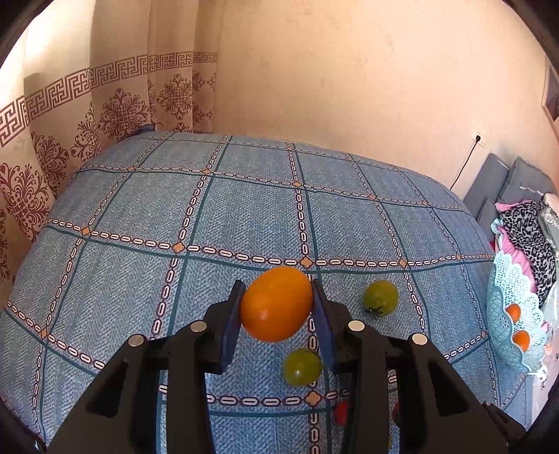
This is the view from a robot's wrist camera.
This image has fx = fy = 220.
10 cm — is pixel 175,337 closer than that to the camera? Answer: yes
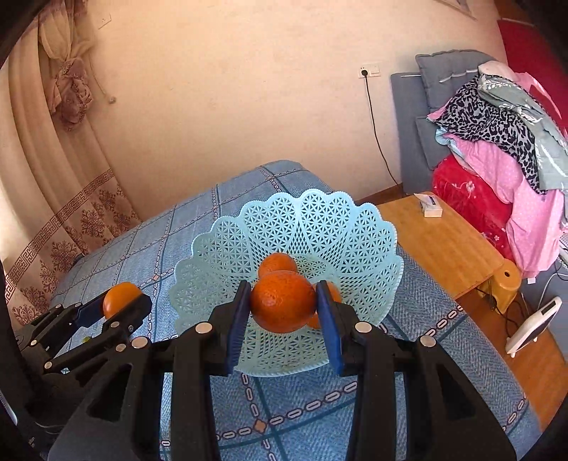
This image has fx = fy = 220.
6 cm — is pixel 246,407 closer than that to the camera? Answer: no
